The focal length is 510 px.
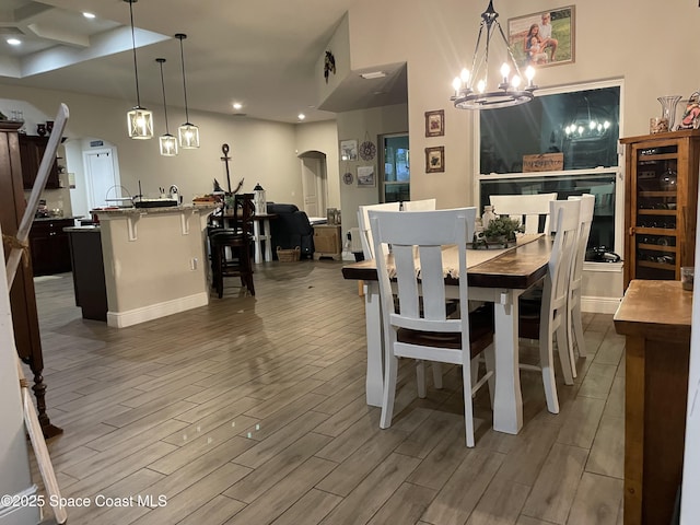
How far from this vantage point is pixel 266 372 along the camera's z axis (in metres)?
3.38

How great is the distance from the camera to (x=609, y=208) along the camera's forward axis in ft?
15.1

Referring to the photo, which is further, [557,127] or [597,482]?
[557,127]

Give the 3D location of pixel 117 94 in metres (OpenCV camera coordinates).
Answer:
(-3.79, -2.74, 8.34)

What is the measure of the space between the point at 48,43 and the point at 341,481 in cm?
696

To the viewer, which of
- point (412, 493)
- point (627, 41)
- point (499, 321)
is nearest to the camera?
point (412, 493)

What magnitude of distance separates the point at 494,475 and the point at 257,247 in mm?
7203

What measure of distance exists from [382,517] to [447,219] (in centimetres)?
117

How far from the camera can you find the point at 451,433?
2434 millimetres

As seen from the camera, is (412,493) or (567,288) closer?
(412,493)

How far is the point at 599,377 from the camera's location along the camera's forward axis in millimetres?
3041

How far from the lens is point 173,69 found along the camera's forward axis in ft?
22.6

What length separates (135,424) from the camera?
2674 millimetres

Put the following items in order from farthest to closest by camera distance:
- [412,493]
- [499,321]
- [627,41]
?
[627,41] > [499,321] > [412,493]

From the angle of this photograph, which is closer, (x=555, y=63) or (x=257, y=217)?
(x=555, y=63)

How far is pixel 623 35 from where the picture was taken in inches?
166

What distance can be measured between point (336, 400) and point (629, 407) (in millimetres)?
1752

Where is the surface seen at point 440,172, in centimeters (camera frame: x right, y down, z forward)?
(92, -92, 519)

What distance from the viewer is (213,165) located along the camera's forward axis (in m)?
10.4

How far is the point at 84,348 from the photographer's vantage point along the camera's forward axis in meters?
4.12

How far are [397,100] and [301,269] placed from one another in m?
2.88

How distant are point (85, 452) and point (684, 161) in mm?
4106

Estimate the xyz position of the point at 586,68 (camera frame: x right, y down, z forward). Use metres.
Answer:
(2.03, -1.67, 4.39)
